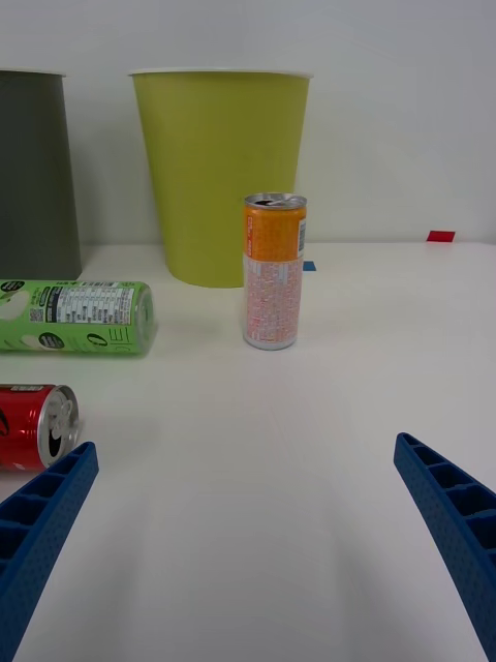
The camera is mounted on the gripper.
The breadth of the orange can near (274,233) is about 5.0 centimetres.
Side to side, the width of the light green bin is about 16.6 centimetres.
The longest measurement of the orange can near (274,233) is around 13.7 centimetres.
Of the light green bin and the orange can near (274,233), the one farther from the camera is the light green bin.
